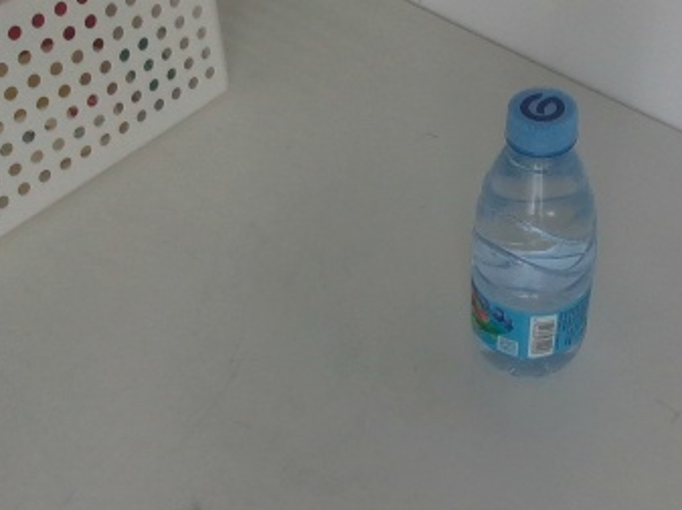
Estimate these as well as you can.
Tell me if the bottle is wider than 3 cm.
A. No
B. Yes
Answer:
B
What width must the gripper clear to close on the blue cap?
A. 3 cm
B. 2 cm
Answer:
A
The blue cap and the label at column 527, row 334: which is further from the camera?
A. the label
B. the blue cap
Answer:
A
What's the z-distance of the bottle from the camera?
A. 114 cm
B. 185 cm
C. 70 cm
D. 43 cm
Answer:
D
